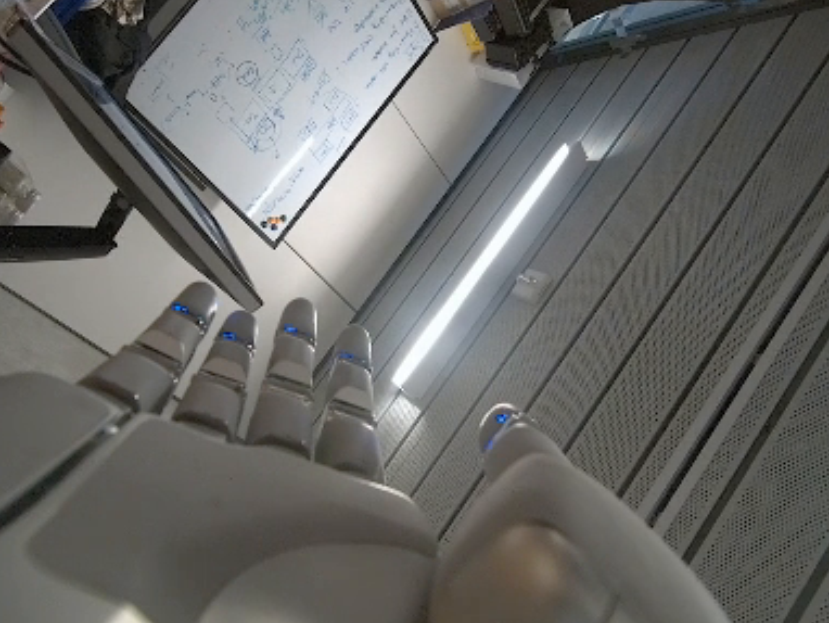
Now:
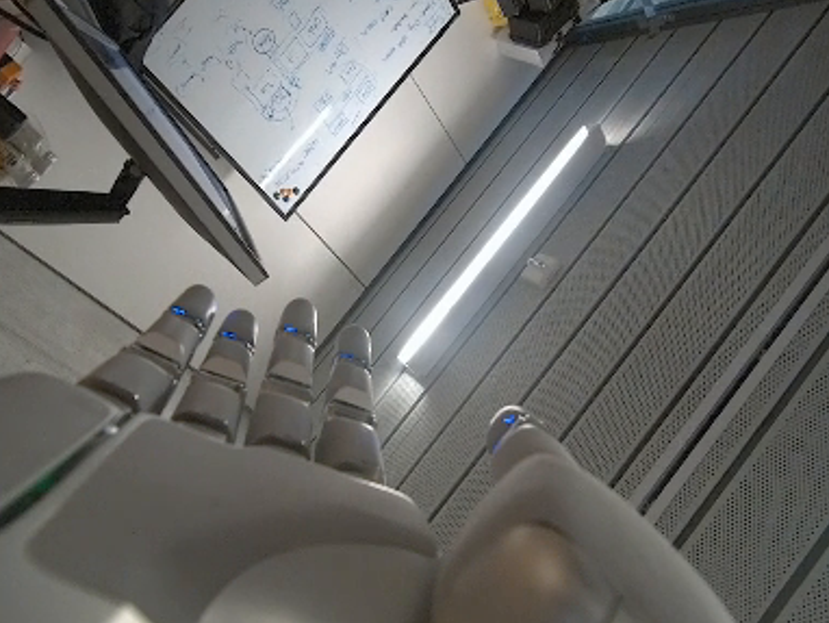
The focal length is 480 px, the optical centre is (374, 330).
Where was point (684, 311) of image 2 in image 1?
[676, 320]
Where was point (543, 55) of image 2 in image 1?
[521, 77]
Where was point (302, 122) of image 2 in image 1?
[287, 151]
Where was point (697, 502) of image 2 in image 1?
[705, 512]
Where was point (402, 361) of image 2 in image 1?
[397, 383]
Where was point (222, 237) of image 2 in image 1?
[212, 263]
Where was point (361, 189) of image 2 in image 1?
[348, 215]
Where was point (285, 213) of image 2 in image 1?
[273, 241]
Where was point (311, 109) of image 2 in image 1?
[296, 138]
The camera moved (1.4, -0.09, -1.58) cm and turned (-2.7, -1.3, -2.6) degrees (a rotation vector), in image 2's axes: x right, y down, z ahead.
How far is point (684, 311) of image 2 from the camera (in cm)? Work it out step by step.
Same point in image 1: (676, 320)
Lens distortion: small
Without the rotation = (676, 320) rotated by (2.7, 1.3, 2.6) degrees = (693, 311)
Shift in x = 693 - 684 = 9 px, too small to triangulate
Depth ≈ 140.2 cm
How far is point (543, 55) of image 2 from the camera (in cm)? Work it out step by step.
Same point in image 1: (521, 77)
Lens distortion: small, but non-square pixels can throw off triangulation
Depth ≈ 223.9 cm
